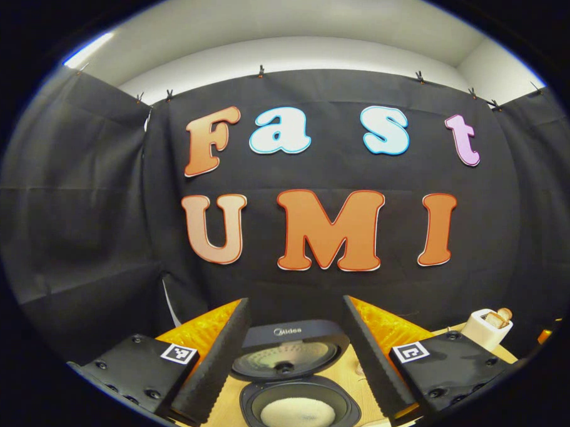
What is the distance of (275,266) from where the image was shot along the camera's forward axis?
70.6cm

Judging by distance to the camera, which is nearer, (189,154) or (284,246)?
(284,246)

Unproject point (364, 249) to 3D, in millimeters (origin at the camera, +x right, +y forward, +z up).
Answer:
(269, 632, -138)

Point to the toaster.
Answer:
(485, 331)

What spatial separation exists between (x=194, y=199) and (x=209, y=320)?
2.514ft

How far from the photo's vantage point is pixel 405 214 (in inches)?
23.83

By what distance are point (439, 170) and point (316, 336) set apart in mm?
746

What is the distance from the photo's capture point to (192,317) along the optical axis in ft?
2.87

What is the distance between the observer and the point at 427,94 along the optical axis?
22.39 inches

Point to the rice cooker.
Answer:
(301, 408)

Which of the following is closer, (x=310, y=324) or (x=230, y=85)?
(x=310, y=324)

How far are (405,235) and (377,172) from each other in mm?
270

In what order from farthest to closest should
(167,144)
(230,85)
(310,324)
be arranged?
(167,144) → (230,85) → (310,324)

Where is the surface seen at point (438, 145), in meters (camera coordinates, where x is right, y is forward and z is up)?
(0.602, 0.572, 0.310)

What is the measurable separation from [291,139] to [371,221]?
17.18 inches

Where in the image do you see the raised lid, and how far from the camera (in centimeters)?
(292,351), 26.4 centimeters

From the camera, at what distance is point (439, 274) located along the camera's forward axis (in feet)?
1.87

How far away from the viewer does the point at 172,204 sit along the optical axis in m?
0.84

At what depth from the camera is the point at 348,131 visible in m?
0.65

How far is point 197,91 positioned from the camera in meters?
0.78
